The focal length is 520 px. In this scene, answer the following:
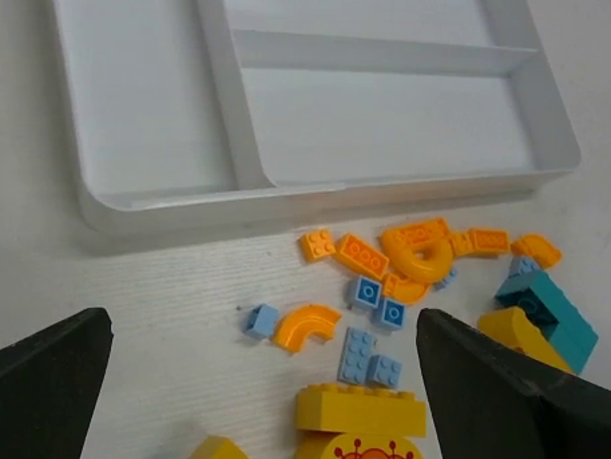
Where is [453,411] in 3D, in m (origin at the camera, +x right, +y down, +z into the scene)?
(0.035, 0.043, 0.120)

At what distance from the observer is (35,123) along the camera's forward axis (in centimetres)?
27.1

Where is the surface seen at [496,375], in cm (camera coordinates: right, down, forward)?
(3.6, 2.7, 9.7)

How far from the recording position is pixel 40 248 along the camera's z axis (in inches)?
9.96

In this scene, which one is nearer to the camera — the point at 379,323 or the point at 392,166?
the point at 379,323

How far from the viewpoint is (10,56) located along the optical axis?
27.7 cm

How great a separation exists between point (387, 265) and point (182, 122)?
14.9 cm

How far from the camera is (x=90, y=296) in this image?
0.256m

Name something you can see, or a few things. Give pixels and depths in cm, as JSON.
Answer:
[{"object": "white tray", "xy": [129, 68], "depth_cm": 30.2}]

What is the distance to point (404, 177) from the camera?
0.364 metres

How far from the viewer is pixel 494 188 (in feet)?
1.249

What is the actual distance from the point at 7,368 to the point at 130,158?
0.205 meters

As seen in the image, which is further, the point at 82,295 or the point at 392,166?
the point at 392,166

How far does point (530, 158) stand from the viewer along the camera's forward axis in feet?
1.399

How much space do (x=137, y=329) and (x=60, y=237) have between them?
6.0 centimetres

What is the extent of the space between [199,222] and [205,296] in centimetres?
4.0

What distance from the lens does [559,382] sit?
91mm

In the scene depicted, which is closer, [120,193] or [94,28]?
[120,193]
